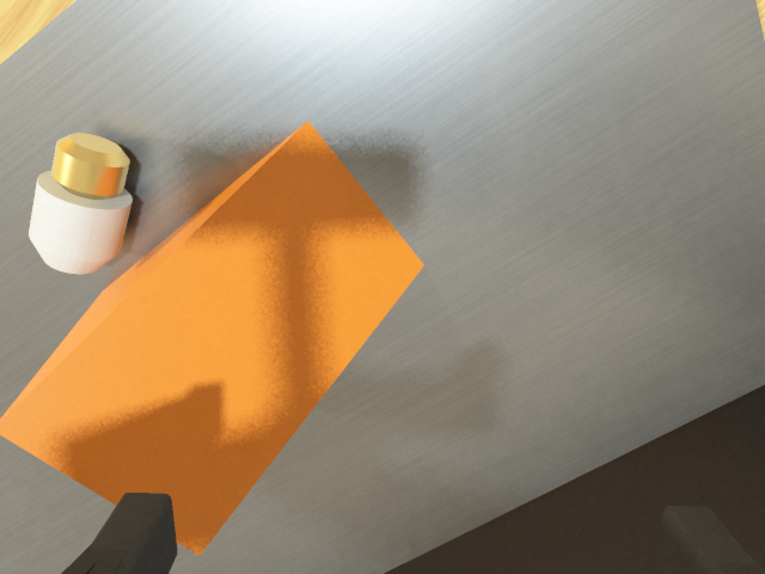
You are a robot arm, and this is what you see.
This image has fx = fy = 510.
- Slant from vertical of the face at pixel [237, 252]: 54 degrees
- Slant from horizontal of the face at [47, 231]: 21 degrees
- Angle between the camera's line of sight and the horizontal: 61 degrees
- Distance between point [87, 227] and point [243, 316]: 5 cm
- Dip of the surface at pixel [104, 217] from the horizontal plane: 44 degrees
